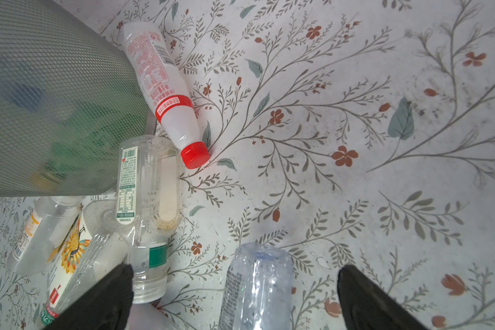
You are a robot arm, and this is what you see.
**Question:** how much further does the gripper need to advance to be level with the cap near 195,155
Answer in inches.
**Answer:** 6 inches forward.

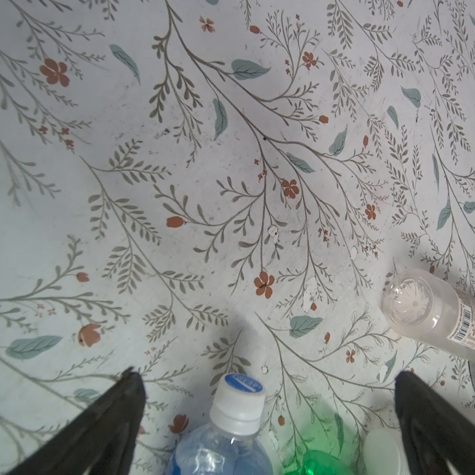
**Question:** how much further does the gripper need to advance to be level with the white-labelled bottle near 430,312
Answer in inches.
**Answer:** 4 inches forward.

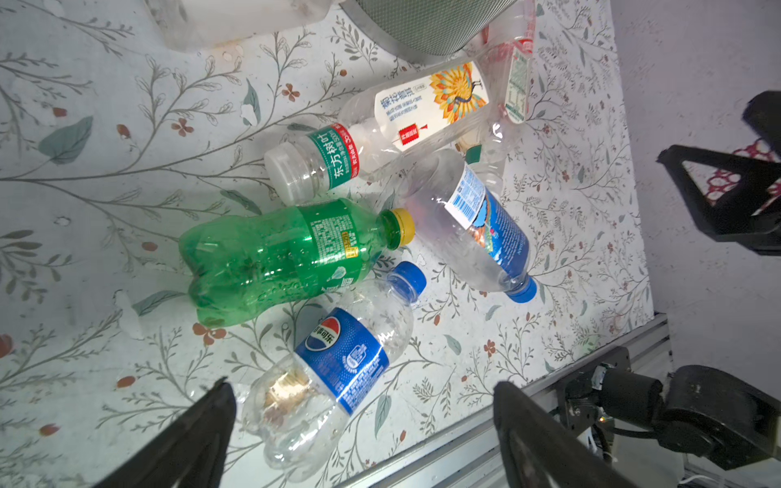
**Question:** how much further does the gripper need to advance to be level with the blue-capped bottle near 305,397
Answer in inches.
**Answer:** 2 inches forward.

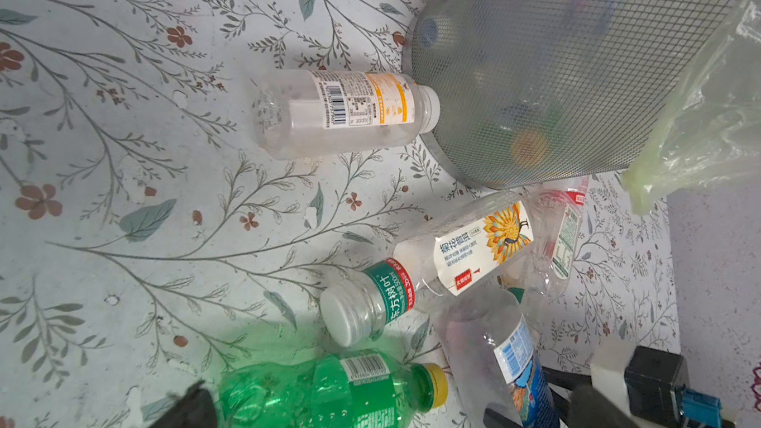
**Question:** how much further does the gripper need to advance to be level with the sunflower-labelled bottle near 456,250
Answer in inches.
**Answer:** 7 inches forward.

